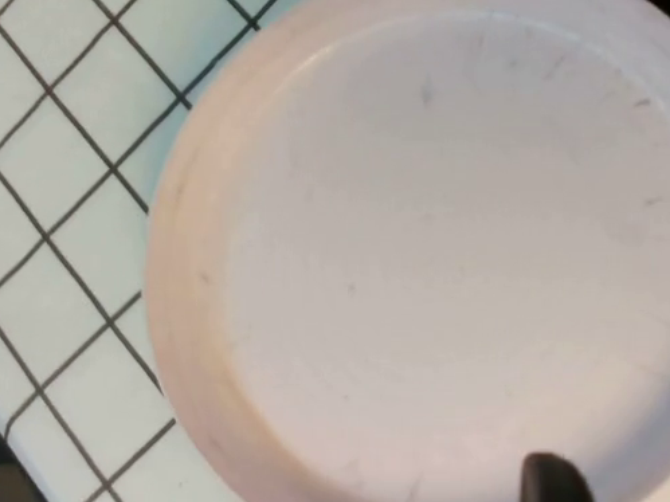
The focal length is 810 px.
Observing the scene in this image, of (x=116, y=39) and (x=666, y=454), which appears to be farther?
(x=116, y=39)

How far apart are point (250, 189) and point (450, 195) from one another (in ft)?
0.261

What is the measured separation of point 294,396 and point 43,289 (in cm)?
13.4

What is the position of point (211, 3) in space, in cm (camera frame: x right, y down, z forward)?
(-5.2, -10.4, 34.8)

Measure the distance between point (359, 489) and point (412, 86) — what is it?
0.151 metres

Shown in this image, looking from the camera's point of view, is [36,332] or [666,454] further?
[36,332]

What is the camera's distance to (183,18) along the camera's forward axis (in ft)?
1.156

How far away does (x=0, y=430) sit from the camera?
37.0cm

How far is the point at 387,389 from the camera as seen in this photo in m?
0.297

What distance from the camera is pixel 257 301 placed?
0.317 m

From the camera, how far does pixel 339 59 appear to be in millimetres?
315

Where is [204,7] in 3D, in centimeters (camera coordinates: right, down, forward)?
(-5.5, -10.2, 34.9)

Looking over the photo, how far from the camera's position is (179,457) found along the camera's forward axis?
0.338m

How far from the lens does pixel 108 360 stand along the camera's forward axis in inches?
13.87

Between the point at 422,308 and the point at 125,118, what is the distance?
0.160 m

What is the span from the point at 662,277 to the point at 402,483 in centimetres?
11.6

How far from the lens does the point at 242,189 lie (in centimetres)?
32.3

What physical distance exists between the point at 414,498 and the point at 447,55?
0.162 metres

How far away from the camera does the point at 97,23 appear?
0.371m

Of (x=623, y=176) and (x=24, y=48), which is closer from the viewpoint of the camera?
(x=623, y=176)

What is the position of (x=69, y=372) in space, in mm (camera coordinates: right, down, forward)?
(-116, 53, 358)
